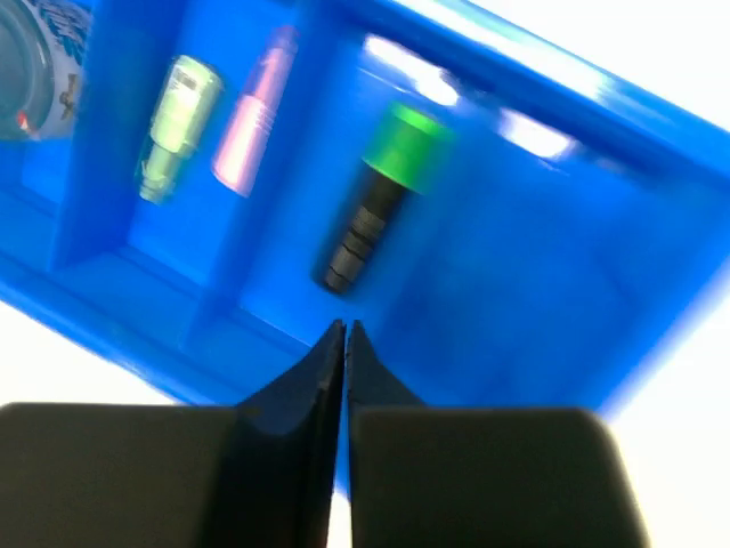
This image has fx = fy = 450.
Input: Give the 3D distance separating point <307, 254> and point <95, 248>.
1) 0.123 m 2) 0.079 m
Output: 1)
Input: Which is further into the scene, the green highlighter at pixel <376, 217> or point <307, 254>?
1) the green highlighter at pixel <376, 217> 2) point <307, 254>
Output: 2)
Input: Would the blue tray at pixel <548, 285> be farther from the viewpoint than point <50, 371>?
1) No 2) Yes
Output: 1)
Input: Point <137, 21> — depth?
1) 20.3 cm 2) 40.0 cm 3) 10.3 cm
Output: 1)
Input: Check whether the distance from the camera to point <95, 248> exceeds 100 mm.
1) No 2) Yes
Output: 2)
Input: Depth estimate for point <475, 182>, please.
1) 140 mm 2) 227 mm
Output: 2)
